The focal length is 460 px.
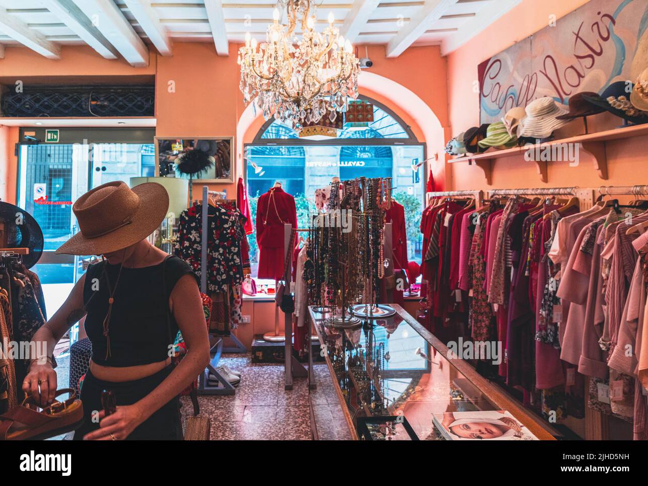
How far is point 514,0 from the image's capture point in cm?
391

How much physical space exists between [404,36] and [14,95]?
4.45 m

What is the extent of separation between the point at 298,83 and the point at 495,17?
2163mm

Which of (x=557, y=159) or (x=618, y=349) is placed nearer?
(x=618, y=349)

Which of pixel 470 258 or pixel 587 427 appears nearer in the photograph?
pixel 587 427

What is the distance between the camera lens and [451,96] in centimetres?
522

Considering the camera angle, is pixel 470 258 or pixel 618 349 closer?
pixel 618 349

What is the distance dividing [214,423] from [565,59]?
3.62 meters

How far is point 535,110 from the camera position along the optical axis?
3141mm

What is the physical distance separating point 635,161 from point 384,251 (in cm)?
158

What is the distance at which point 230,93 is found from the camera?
513 cm

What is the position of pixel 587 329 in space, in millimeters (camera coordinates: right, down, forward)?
(1396, 460, 2450)

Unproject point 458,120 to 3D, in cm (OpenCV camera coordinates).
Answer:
(147, -134, 505)

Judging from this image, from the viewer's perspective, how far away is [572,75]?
10.5 feet

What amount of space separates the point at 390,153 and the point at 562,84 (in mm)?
2788

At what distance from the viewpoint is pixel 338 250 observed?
2.76 metres

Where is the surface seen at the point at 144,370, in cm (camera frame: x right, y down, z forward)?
(-60, 42, 154)

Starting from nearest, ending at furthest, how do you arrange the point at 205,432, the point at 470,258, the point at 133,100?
the point at 205,432
the point at 470,258
the point at 133,100

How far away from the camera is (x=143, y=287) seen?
153 centimetres

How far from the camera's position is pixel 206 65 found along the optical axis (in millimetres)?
5095

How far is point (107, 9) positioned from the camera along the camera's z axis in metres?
3.71

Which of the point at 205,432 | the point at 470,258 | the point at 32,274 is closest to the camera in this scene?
the point at 205,432

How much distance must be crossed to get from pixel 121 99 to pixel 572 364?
203 inches
